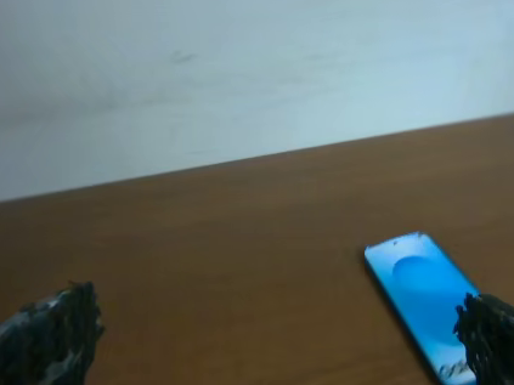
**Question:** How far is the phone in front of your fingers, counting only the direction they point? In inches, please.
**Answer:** 8.2

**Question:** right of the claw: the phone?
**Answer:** yes

